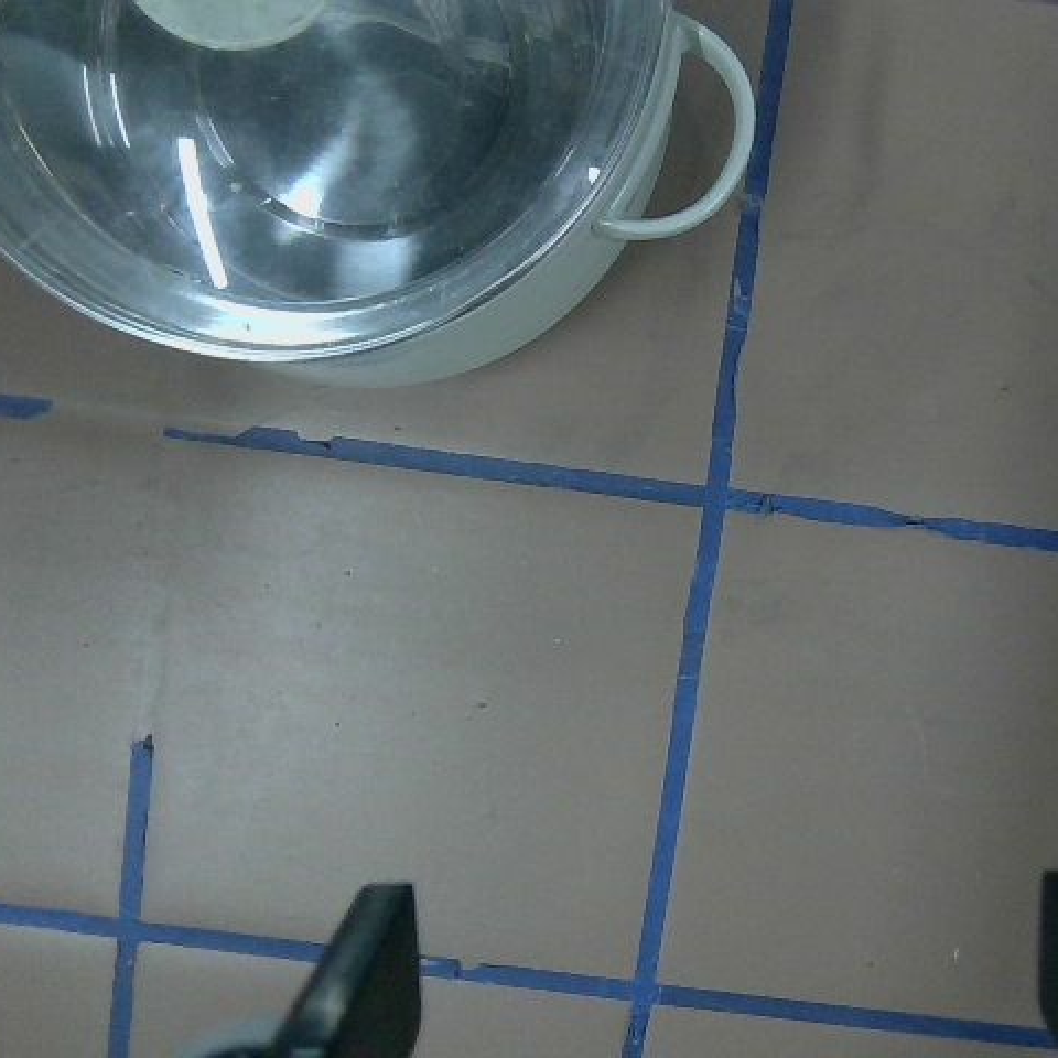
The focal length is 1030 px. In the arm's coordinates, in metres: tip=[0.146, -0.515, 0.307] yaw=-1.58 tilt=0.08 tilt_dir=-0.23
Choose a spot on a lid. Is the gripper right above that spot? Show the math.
Lid: at (236, 177)
Where the gripper would land: (663, 632)
Offset right in the picture ~ -0.165 m
Offset up in the picture ~ 0.191 m
Picture right, in the arm's axes = (cos(yaw), sin(yaw)) = (cos(-1.58), sin(-1.58)) = (-0.009, -1.000)
Picture up, in the arm's axes = (-sin(yaw), cos(yaw)) = (1.000, -0.009)
Move = offset right * picture right + offset up * picture up = -0.165 * (-0.009, -1.000) + 0.191 * (1.000, -0.009) = (0.192, 0.163) m
New position = tip + move = (0.146, -0.515) + (0.192, 0.163) = (0.338, -0.352) m
Distance to move = sqrt(0.192**2 + 0.163**2) = 0.252 m
Lined up (within 0.02 m)? 0.252 >= 0.02, so no
